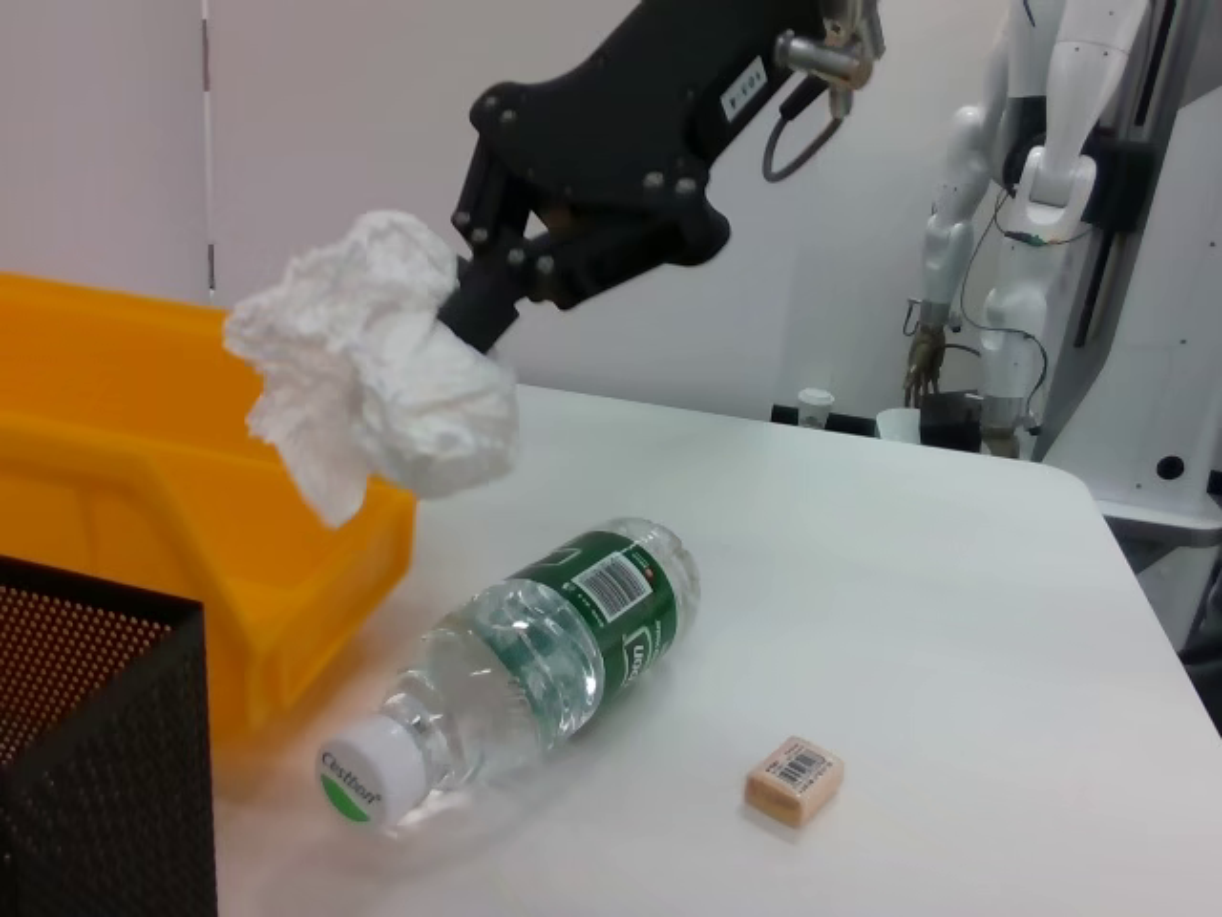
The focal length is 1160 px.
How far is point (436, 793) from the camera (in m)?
0.395
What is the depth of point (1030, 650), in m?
0.524
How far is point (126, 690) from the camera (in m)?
0.258
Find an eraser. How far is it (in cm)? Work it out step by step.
Pixel: (795, 782)
Endpoints: (764, 812), (825, 751)
Apparent span = sqrt((825 - 764)**2 + (812 - 751)**2) = 86 px
Actual span ~ 3.1 cm
Distance from the camera = focal length * actual span / apparent span = 1160 * 3.1 / 86 = 41.8 cm
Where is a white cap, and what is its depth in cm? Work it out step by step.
Pixel: (371, 768)
Endpoints: (345, 730), (402, 816)
Apparent span = sqrt((402 - 345)**2 + (816 - 730)**2) = 103 px
Actual span ~ 3.0 cm
Distance from the camera = focal length * actual span / apparent span = 1160 * 3.0 / 103 = 33.8 cm
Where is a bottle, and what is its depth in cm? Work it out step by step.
Pixel: (516, 669)
Endpoints: (463, 607), (555, 746)
Apparent span = sqrt((555 - 463)**2 + (746 - 607)**2) = 167 px
Actual span ~ 5.7 cm
Distance from the camera = focal length * actual span / apparent span = 1160 * 5.7 / 167 = 39.6 cm
